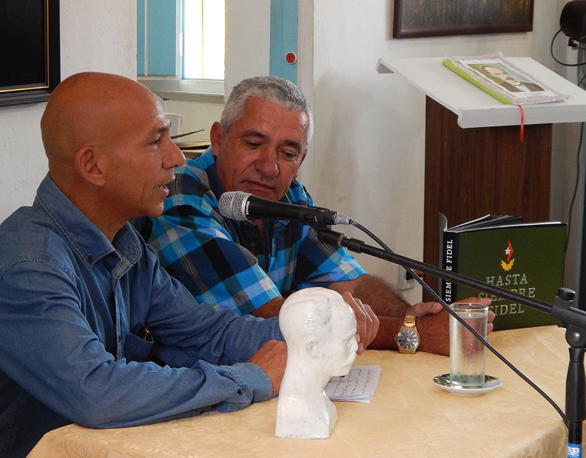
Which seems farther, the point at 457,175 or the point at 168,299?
the point at 457,175

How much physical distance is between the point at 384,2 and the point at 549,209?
42.4 inches

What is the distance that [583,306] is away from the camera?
3.96 meters

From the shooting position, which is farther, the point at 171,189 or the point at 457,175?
the point at 457,175

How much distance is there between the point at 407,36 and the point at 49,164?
227 cm

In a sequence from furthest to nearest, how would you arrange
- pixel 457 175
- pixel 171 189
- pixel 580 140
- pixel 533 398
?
1. pixel 580 140
2. pixel 457 175
3. pixel 171 189
4. pixel 533 398

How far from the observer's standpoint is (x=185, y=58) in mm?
5992

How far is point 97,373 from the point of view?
131 centimetres

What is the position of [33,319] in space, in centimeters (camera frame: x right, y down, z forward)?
(-41, 14, 133)

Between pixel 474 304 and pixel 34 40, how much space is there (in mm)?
1301

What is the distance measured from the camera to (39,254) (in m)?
1.40

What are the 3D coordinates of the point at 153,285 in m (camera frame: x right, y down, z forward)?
(-0.28, 0.12, 1.70)

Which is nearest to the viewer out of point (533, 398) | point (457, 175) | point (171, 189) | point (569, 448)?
point (569, 448)

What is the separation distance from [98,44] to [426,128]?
141 centimetres

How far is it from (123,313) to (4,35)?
828mm

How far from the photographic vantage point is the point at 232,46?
132 inches

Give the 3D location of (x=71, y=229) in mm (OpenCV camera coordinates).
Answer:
(-400, 1, 1506)

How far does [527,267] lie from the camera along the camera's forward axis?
1960 mm

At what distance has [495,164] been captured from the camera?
10.4ft

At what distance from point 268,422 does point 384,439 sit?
0.63 feet

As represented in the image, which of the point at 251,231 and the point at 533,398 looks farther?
the point at 251,231

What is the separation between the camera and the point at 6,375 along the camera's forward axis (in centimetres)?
151

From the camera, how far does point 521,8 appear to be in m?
4.12
